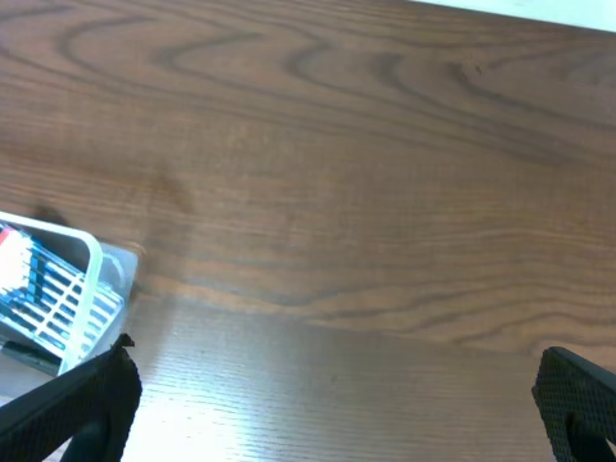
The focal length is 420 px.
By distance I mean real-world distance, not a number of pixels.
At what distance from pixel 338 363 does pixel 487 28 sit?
1.244ft

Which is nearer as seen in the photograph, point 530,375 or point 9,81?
point 530,375

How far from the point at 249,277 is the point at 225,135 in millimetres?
147

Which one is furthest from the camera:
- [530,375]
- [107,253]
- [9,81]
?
[9,81]

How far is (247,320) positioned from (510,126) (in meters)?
0.330

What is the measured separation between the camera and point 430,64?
1.401 ft

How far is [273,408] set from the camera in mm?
395

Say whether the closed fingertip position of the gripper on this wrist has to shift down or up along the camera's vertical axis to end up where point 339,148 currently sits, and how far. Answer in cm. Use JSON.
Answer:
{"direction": "up", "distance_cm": 11.8}

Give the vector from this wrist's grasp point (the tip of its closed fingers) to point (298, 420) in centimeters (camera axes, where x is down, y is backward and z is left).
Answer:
(14.4, -29.8, 1.4)

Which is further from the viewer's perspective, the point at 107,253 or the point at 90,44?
the point at 90,44

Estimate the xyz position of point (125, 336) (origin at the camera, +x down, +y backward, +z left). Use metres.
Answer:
(0.102, -0.410, 0.175)

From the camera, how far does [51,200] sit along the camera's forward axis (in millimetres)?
430

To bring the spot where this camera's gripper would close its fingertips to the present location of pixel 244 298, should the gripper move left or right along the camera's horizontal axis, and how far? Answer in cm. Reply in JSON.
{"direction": "left", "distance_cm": 6.7}

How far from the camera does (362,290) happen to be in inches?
15.89

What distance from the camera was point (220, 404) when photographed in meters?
0.398

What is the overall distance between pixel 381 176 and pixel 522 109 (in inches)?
6.47

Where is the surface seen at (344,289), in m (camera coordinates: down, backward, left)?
(0.057, -0.405, -0.036)

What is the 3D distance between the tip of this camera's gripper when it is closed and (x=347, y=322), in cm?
31.2

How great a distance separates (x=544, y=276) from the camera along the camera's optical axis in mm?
395

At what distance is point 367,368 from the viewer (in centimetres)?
39.5

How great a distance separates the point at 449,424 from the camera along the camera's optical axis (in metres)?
0.384

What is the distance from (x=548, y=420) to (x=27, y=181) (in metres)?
0.490

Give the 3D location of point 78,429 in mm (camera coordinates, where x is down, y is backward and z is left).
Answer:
(37, -80, 42)

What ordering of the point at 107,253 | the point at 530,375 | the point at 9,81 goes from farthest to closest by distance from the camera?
the point at 9,81, the point at 107,253, the point at 530,375

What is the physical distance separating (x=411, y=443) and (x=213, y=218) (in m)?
0.286

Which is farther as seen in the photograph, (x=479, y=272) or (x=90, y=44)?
(x=90, y=44)

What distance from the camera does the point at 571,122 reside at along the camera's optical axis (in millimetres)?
412
